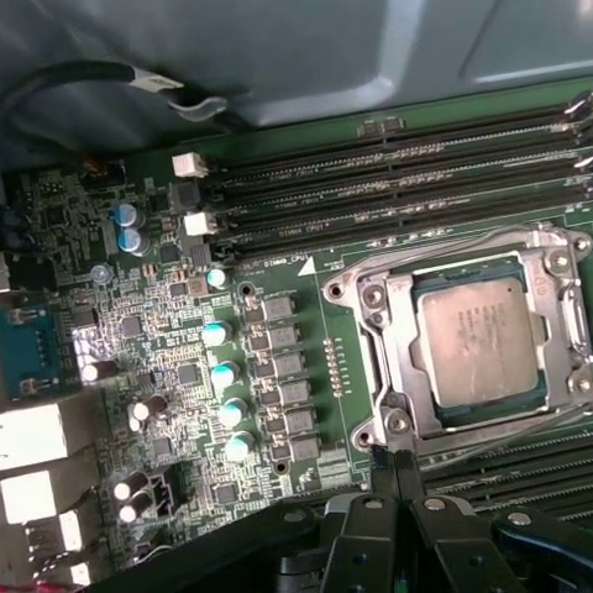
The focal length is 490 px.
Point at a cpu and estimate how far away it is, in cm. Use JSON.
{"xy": [481, 341], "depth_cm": 17.8}
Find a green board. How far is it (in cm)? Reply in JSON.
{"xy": [161, 372], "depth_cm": 18.0}
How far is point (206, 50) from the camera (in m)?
0.13
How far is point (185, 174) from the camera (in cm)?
16.4
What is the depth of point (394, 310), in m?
0.18
